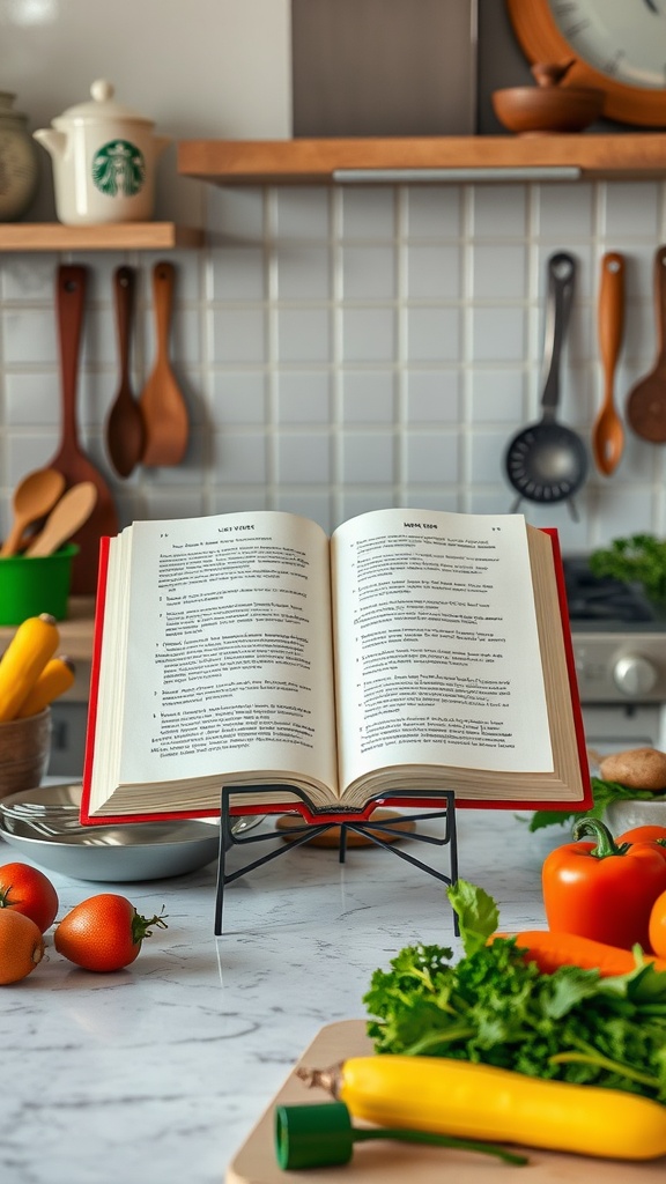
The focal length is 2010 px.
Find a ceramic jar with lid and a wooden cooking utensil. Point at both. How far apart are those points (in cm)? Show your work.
Ceramic jar with lid: pixel (102, 161), depth ~ 238.0 cm
Wooden cooking utensil: pixel (69, 433), depth ~ 255.3 cm
Offset in the image plane ~ 31.4 cm
Depth offset = 255.3 - 238.0 = 17.3 cm
Straight-line distance = sqrt(offset in the image plane**2 + depth offset**2) = sqrt(31.4**2 + 17.3**2) = 35.9 cm
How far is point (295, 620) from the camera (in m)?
1.58
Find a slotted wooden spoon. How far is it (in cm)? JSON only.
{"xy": [609, 362], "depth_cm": 249.8}
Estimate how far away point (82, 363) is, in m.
2.57
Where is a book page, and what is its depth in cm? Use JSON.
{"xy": [227, 649], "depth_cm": 156.9}
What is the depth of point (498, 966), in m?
1.35
